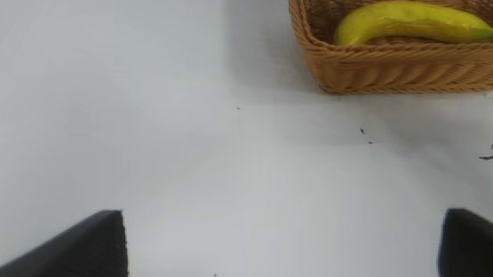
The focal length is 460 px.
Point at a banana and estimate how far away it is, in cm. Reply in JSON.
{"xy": [413, 22], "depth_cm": 44.4}
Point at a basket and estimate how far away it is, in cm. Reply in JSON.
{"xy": [417, 74], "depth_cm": 40.0}
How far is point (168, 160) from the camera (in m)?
0.377
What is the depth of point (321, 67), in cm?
38.4
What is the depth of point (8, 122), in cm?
39.0
